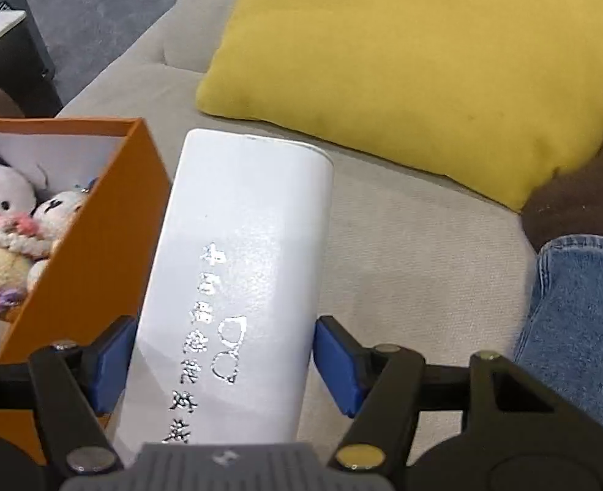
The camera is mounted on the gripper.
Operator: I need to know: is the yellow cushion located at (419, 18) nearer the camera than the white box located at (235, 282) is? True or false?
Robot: false
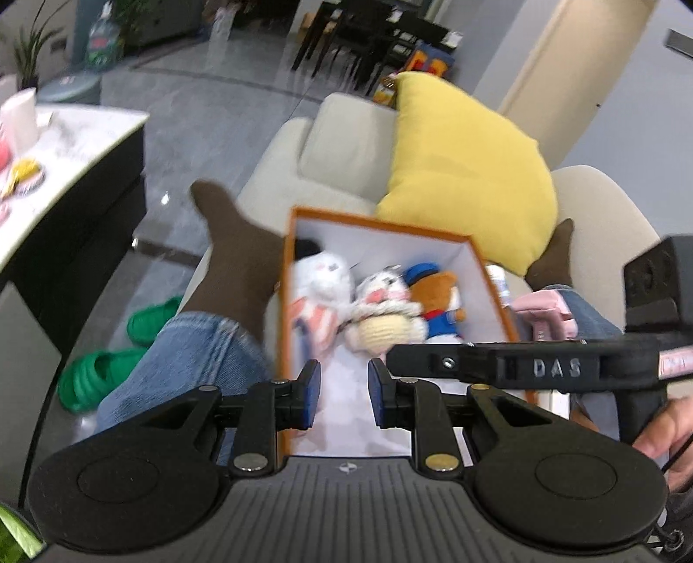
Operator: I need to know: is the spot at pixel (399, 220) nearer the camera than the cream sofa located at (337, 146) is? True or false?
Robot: true
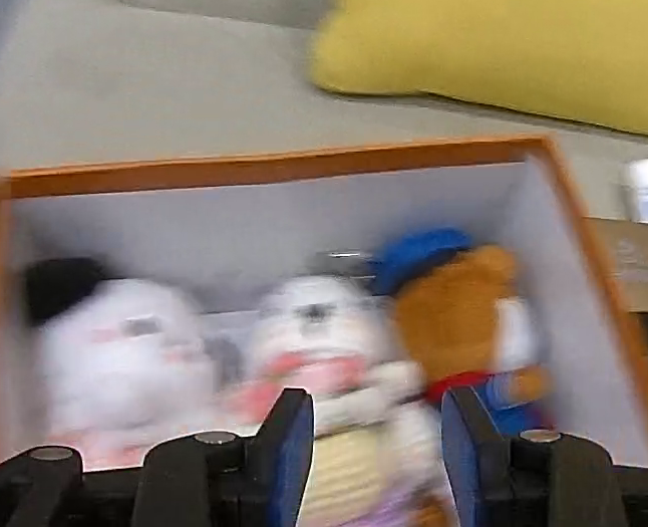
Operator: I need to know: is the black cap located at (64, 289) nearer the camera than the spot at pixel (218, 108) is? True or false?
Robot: true
